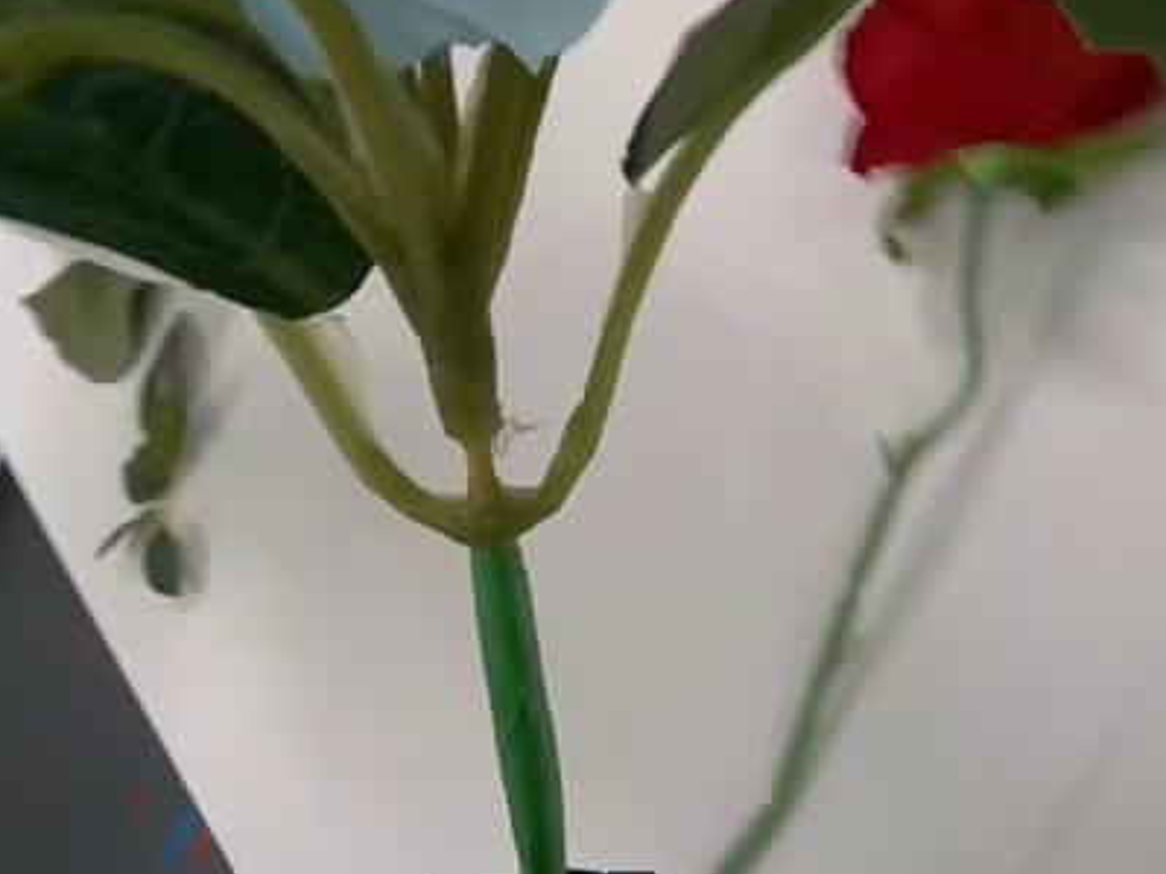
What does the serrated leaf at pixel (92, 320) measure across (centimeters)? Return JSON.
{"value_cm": 6.5}
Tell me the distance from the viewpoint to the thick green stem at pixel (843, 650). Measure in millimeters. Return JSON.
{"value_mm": 317}
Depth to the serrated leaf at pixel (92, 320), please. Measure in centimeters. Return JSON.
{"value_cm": 67.9}
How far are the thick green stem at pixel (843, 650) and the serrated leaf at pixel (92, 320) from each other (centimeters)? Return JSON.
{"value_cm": 50.9}
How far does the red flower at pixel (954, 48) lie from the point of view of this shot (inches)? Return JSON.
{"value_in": 10.4}
